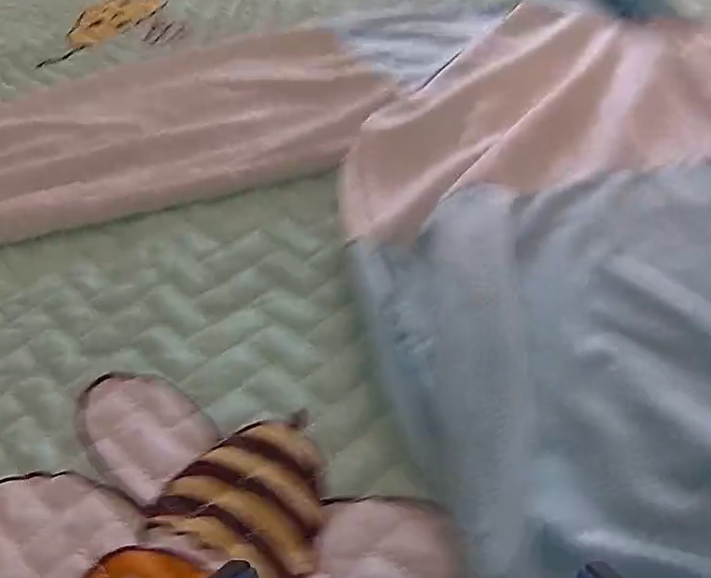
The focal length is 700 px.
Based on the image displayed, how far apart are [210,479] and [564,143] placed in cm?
18.3

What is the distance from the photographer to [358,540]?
163 millimetres

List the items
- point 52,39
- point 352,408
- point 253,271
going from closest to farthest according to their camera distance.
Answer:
1. point 352,408
2. point 253,271
3. point 52,39

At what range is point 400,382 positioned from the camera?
0.650 ft

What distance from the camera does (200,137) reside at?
30.1cm

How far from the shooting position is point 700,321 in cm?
19.0

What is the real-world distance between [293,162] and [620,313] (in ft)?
0.476

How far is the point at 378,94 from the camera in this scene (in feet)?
1.020

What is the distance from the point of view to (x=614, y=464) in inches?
6.75

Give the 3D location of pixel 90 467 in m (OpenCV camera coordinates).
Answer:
(-0.077, 0.048, 0.186)

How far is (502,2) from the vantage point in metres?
0.384

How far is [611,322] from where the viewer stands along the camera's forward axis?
19.6cm

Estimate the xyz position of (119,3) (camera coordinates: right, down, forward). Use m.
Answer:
(-0.170, -0.210, 0.457)

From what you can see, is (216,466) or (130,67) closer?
(216,466)

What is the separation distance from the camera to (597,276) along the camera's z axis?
20.8 centimetres

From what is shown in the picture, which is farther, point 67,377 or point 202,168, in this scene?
point 202,168

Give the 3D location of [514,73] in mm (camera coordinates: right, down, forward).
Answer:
(71, -102, 310)

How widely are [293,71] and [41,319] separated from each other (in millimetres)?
174

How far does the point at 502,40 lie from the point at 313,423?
23.5cm

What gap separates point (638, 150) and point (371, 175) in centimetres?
10.5

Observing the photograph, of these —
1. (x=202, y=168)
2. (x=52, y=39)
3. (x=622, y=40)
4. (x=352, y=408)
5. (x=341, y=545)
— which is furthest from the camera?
(x=52, y=39)

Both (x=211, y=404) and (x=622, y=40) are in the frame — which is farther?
(x=622, y=40)

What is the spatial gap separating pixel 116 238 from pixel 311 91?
11.6 cm
